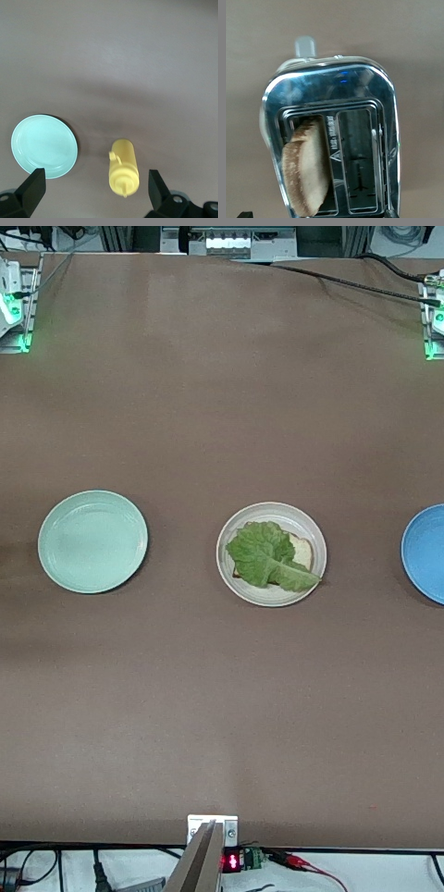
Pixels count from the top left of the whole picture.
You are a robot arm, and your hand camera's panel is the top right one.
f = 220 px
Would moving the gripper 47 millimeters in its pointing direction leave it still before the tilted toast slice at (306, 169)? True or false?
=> true
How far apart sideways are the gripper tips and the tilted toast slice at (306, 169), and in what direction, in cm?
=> left by 1.9 centimeters
